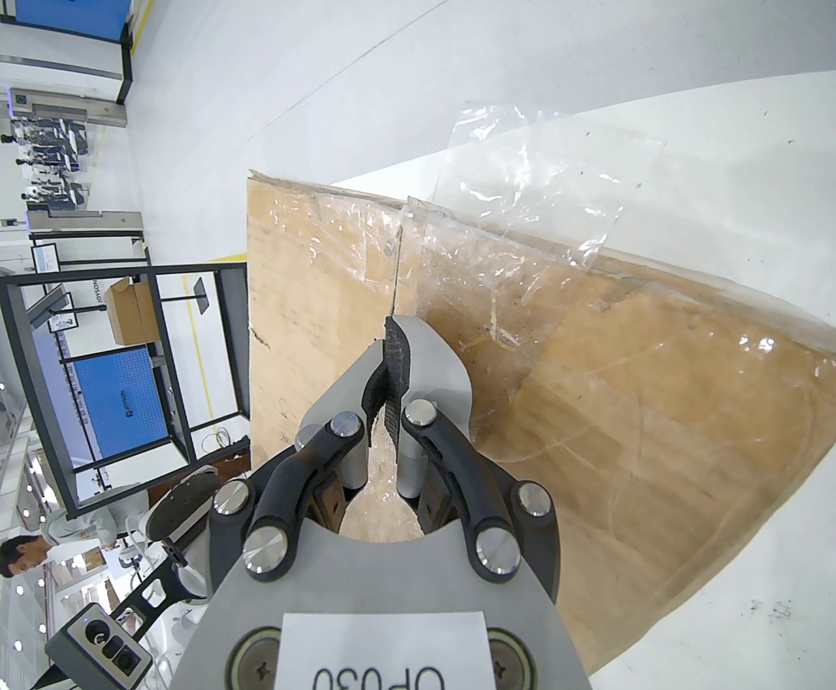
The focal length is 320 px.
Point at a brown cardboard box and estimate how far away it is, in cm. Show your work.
Pixel: (128, 302)
Edge pixels: (123, 278), (137, 343)
Apparent size = √((137 - 123)² + (343 - 278)²) = 66 px
Physical size ≈ 21.6 cm
Distance = focal length · physical size / apparent size = 320 · 21.6 / 66 = 104.7 cm
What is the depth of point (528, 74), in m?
0.71
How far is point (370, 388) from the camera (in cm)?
10.0
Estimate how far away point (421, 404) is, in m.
0.08
